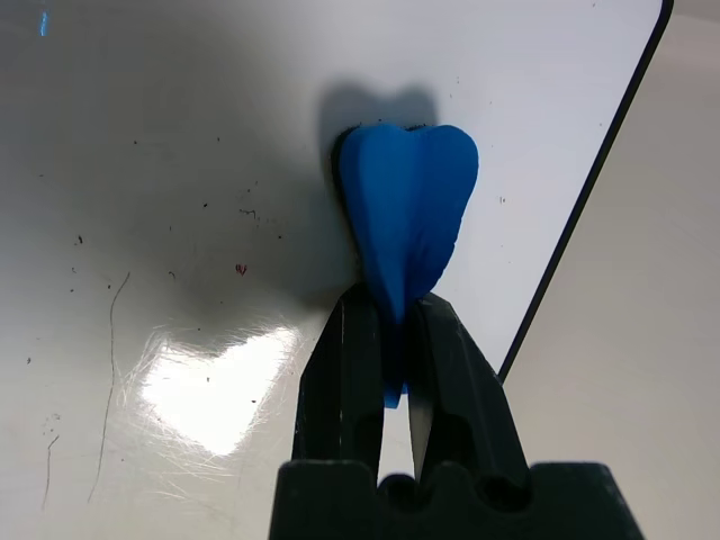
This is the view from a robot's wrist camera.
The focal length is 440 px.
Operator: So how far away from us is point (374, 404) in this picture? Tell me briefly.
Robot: Close to 8.0 centimeters.
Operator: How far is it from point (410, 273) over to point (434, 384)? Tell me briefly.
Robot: roughly 3.5 centimeters
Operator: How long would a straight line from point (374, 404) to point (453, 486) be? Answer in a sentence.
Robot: I'd say 2.2 centimeters.
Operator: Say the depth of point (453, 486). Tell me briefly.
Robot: About 6.1 centimeters.
